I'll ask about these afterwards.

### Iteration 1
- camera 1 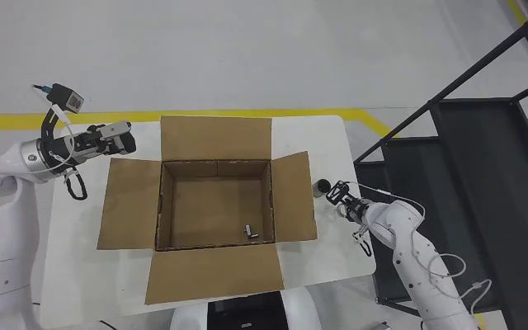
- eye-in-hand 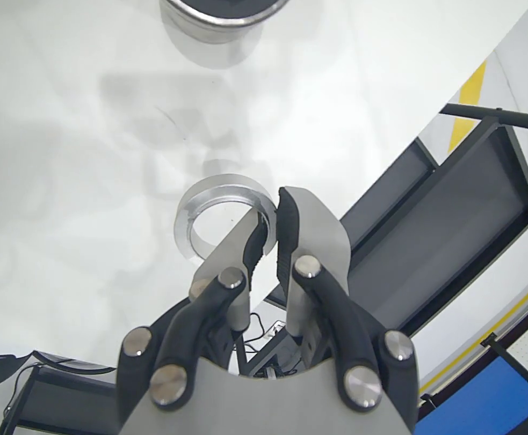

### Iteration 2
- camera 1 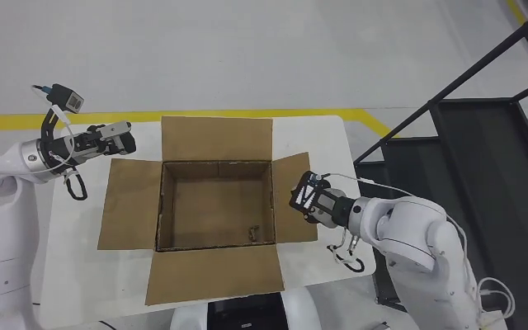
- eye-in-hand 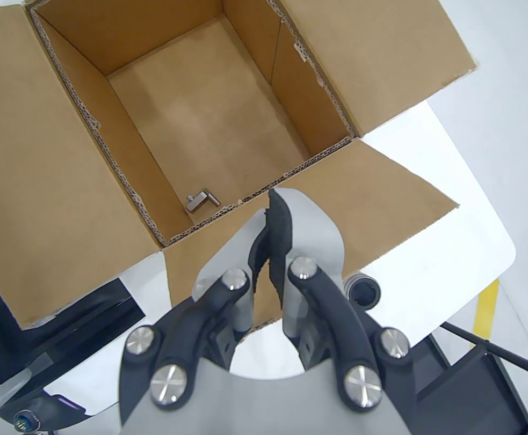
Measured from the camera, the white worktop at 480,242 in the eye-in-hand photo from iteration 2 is 17.0 inches away.
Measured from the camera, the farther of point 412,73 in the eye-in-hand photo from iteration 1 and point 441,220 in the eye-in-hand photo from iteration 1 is point 441,220 in the eye-in-hand photo from iteration 1.
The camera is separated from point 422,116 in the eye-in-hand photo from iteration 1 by 6.9 inches.
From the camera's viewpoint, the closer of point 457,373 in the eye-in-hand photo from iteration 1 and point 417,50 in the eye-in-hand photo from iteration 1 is point 417,50 in the eye-in-hand photo from iteration 1.
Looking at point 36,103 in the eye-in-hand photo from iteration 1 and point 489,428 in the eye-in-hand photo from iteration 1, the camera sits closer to point 36,103 in the eye-in-hand photo from iteration 1.
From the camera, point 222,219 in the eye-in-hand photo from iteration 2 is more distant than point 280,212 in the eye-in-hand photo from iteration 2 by 6.1 inches.
